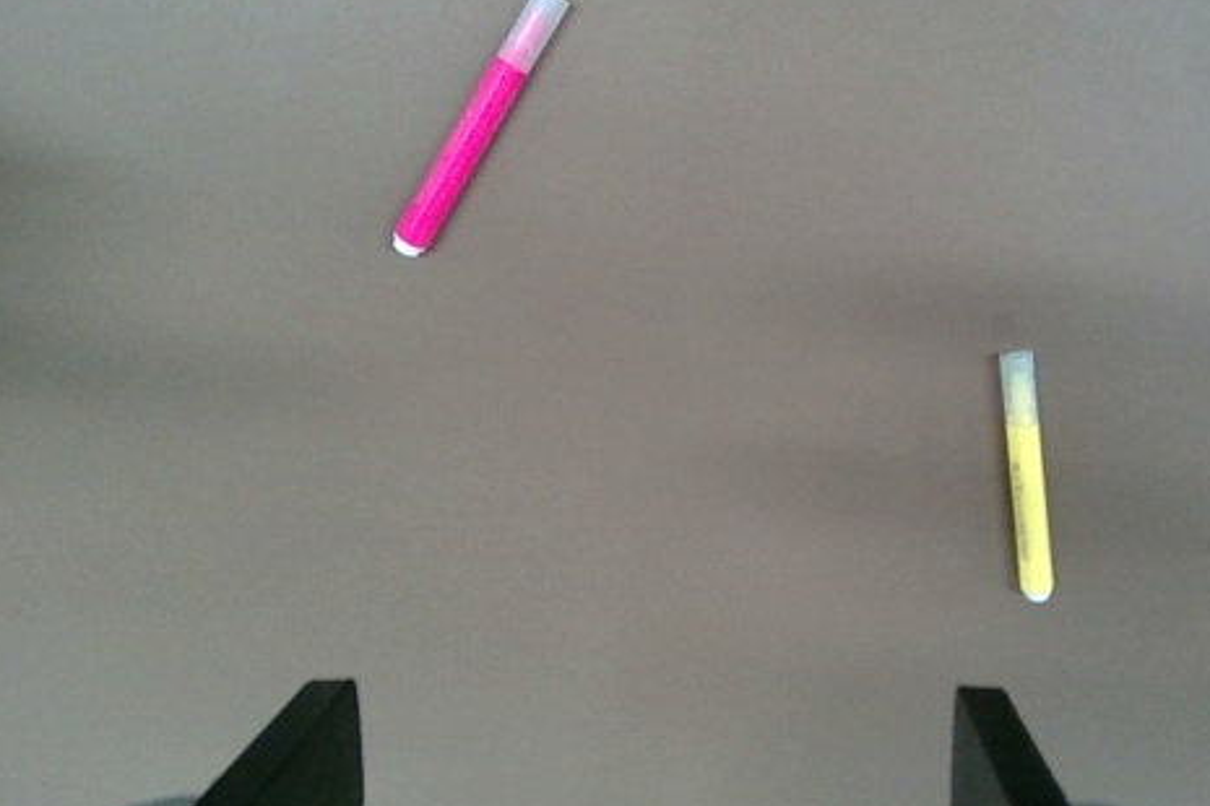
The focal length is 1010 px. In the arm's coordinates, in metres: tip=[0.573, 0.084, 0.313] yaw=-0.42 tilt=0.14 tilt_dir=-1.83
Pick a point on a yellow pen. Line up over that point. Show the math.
Yellow pen: at (1031, 534)
Spot straight below the gripper: (689, 300)
Gap right in the image ≈ 0.168 m
Gap up in the image ≈ -0.121 m
Image right, in the arm's axes = (cos(yaw), sin(yaw)) = (cos(-0.42), sin(-0.42)) = (0.913, -0.408)
Image up, in the arm's axes = (-sin(yaw), cos(yaw)) = (0.408, 0.913)
Move = gap right × image right + gap up × image up = 0.168 × (0.913, -0.408) + (-0.121) × (0.408, 0.913) = (0.104, -0.179) m
Target = tip + move = (0.573, 0.084) + (0.104, -0.179) = (0.677, -0.095) m
Distance to move = √(0.104² + (-0.179)²) = 0.207 m
Lined up before the move (within 0.02 m)? 0.207 ≥ 0.02, so no
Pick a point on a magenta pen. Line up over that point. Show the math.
Magenta pen: at (500, 87)
Spot straight below the gripper: (689, 300)
Gap right in the image ≈ -0.080 m
Gap up in the image ≈ 0.098 m
Image right, in the arm's axes = (cos(yaw), sin(yaw)) = (cos(-0.42), sin(-0.42)) = (0.913, -0.408)
Image up, in the arm's axes = (-sin(yaw), cos(yaw)) = (0.408, 0.913)
Move = gap right × image right + gap up × image up = -0.080 × (0.913, -0.408) + 0.098 × (0.408, 0.913) = (-0.033, 0.122) m
Target = tip + move = (0.573, 0.084) + (-0.033, 0.122) = (0.540, 0.206) m
Distance to move = √((-0.033)² + 0.122²) = 0.126 m
Lined up before the move (within 0.02 m)? 0.126 ≥ 0.02, so no
